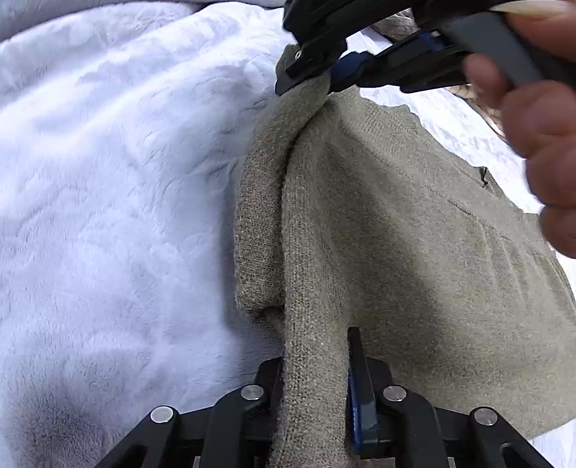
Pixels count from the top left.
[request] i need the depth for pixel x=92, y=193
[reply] around 110 millimeters
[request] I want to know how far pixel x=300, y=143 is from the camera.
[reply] around 137 millimeters
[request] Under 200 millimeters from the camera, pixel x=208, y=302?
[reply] yes
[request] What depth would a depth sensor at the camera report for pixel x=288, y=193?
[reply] around 121 millimeters
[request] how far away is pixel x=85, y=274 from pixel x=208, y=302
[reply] around 52 millimeters
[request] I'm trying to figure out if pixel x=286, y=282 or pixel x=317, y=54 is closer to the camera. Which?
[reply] pixel x=286, y=282
